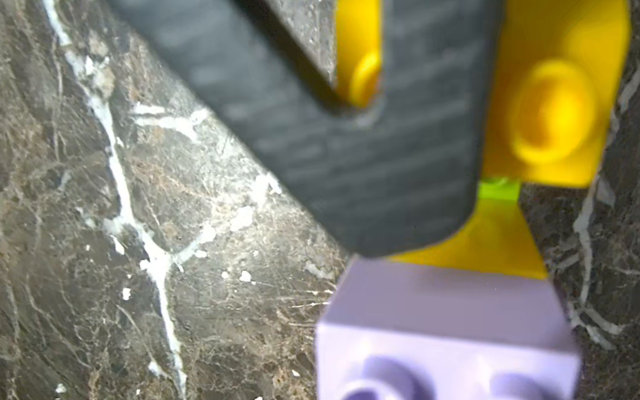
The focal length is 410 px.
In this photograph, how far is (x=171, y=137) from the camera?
9.07 inches

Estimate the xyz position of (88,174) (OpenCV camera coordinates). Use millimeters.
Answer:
(-111, -9, 245)

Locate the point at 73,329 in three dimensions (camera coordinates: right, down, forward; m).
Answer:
(-0.132, 0.069, 0.261)

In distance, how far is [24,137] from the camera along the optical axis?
25.1cm

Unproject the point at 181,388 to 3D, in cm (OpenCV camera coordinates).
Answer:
(-7.6, 10.1, 24.9)

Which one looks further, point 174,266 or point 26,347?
point 26,347

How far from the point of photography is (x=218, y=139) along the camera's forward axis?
0.224 metres

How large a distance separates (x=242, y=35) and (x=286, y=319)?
0.202 metres

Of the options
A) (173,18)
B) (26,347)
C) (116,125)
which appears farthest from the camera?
(26,347)

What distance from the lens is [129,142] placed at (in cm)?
23.7

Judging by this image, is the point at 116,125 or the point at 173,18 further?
the point at 116,125

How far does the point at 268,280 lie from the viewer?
22.6 cm

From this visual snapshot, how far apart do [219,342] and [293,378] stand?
1.74 inches

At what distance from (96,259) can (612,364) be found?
0.279 metres

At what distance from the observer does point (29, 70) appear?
24.5 centimetres

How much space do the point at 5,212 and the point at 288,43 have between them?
0.269 m

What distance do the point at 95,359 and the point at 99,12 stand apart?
0.550 ft

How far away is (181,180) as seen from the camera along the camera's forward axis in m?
0.232

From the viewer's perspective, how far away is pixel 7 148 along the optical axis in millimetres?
255

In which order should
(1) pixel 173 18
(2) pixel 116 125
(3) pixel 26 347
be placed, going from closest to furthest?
(1) pixel 173 18, (2) pixel 116 125, (3) pixel 26 347

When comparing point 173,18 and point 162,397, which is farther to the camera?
point 162,397

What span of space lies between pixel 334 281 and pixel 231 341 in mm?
67

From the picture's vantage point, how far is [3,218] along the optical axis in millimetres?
261
